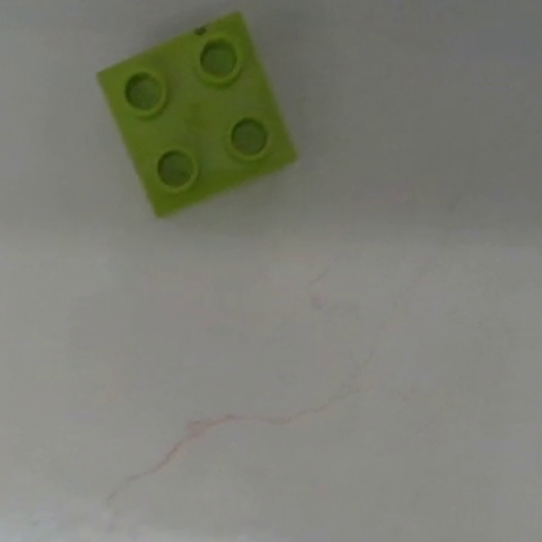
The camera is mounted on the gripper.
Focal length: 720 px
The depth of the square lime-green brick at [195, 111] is 0.145 metres.
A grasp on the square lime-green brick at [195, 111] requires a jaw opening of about 0.031 metres.
